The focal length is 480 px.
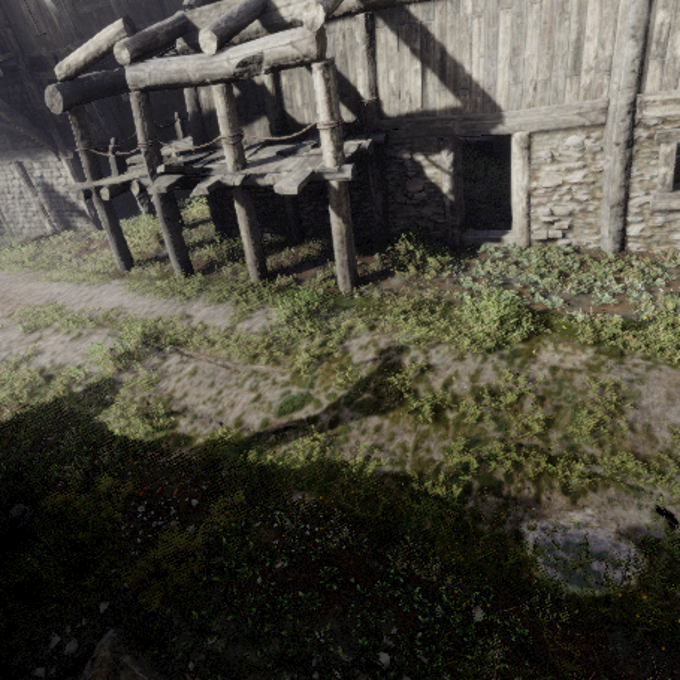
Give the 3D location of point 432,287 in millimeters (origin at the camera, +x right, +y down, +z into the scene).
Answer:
(1948, -1115, 10242)

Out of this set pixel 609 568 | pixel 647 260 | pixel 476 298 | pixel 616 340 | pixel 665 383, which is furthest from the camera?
pixel 647 260

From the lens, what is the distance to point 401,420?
7340 millimetres

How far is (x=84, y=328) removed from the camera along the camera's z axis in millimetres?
11129

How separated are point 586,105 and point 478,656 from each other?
9.13m

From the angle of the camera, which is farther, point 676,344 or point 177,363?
point 177,363

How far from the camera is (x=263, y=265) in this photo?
447 inches

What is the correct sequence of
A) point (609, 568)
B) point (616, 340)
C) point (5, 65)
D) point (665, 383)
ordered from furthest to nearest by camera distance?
1. point (5, 65)
2. point (616, 340)
3. point (665, 383)
4. point (609, 568)

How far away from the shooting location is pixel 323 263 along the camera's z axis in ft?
38.9

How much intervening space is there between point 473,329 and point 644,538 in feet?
13.4

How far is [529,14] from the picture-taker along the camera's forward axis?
866 centimetres

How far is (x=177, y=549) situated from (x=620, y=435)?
6.09 meters

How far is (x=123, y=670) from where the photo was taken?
514cm

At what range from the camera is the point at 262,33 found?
1042 cm

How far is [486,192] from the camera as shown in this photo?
44.2ft

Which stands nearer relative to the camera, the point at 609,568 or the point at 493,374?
the point at 609,568

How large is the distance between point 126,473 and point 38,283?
29.9 feet

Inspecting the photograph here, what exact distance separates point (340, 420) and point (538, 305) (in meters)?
4.56

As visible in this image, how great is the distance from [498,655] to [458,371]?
13.3ft

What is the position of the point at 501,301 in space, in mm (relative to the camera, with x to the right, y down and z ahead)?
(2865, -698, 8671)

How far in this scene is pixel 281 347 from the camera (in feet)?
30.2

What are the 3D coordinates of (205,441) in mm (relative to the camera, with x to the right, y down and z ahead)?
(-2119, 1590, 7431)

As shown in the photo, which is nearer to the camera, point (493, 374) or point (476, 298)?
point (493, 374)
